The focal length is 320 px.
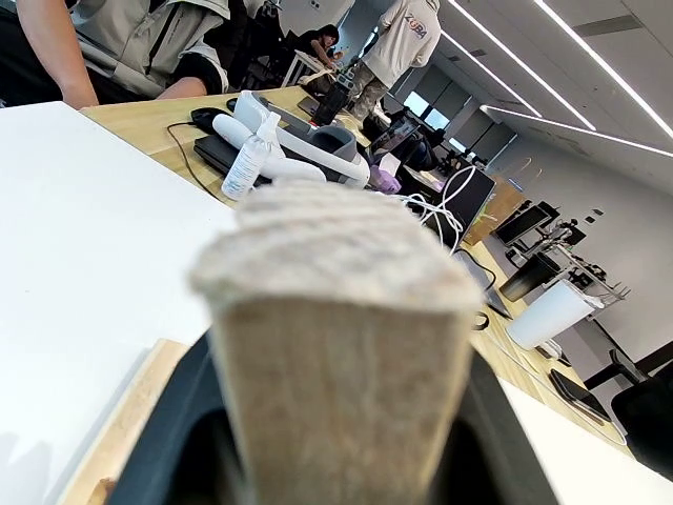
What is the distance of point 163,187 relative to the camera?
15.13 inches

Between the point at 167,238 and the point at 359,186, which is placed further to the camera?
the point at 359,186

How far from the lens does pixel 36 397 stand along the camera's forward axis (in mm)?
179

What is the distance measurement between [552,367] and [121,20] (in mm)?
1307

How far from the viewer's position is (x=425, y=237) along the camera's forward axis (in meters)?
0.07

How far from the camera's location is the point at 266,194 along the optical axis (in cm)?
7.1

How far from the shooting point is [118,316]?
0.790 feet

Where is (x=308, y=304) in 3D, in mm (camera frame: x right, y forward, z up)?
(-4, 51, -7)

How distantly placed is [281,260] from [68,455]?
0.20 m

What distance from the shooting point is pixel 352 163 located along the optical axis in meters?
0.63

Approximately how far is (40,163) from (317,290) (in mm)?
383

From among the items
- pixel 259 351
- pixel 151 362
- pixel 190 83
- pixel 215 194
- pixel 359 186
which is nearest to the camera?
pixel 259 351

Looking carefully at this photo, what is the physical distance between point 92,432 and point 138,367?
4.7 cm

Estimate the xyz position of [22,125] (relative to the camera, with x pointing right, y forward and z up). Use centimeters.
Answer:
(-31.8, 31.8, 13.8)

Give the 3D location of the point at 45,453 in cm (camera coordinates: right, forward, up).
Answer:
(-15.1, 16.5, -10.1)

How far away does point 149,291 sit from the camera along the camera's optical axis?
272 millimetres

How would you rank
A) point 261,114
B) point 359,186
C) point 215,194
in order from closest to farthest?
point 215,194 → point 261,114 → point 359,186

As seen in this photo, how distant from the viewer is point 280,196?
7.0 cm

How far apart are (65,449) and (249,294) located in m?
0.20

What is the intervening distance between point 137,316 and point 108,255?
6.6cm

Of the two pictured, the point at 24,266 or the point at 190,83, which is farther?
the point at 190,83

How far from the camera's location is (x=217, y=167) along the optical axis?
49.7 centimetres

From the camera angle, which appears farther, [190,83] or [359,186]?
[190,83]
